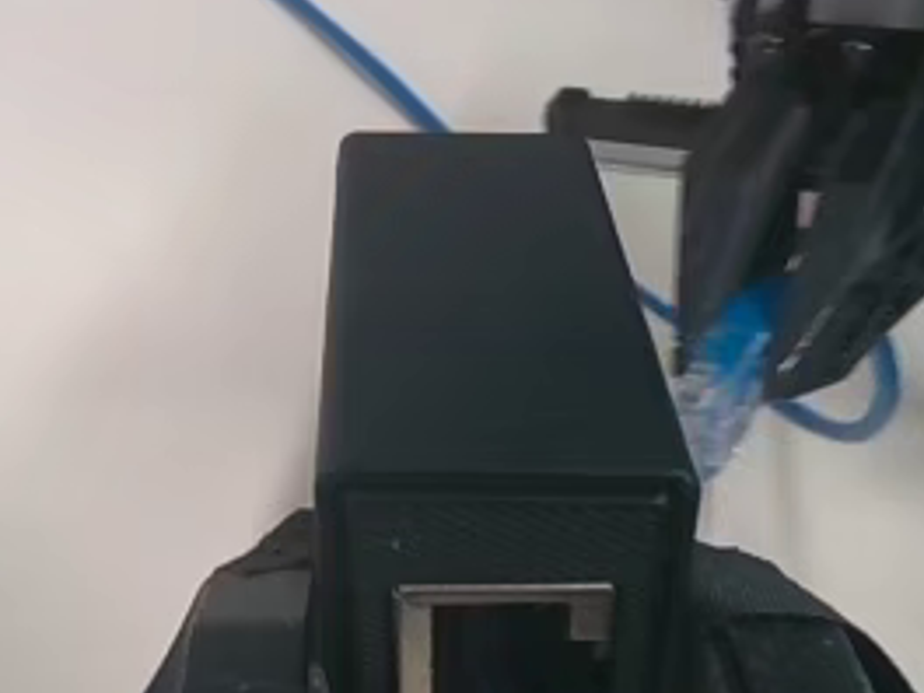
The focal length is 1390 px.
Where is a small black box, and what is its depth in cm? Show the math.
Location: (509, 488)
Edge pixels: (319, 623), (673, 630)
Size in pixels = √((673 − 319)² + (630 − 623)²) = 354 px
Actual size ≈ 2.0 cm
Distance = focal length × actual size ÷ size in pixels = 1390 × 2.0 ÷ 354 = 7.9 cm
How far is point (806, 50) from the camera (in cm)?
21.2
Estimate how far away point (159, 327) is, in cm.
29.9
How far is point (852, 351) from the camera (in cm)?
21.7
